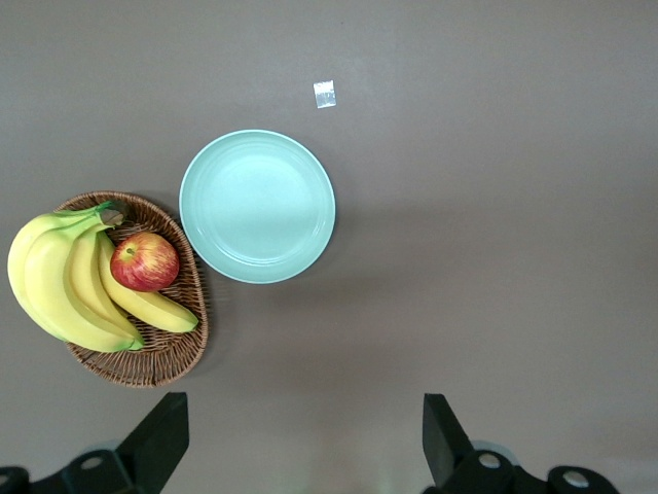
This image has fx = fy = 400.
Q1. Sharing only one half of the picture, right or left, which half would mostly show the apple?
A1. left

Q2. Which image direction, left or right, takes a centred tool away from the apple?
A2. right

